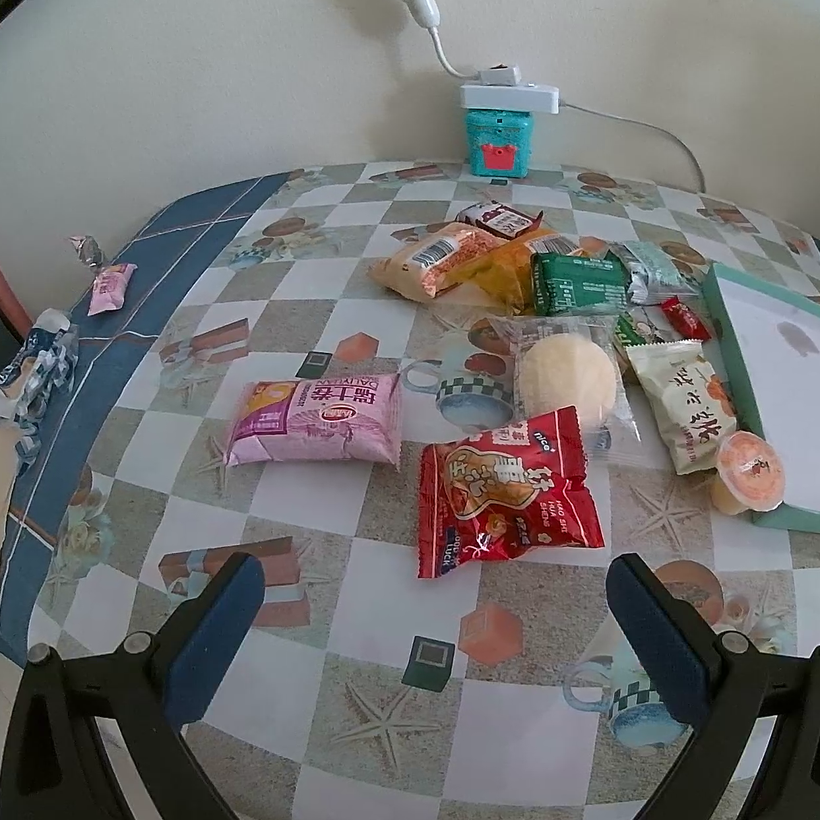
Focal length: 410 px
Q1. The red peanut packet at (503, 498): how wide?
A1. ~8.2cm.

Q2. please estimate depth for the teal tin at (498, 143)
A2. ~38.0cm.

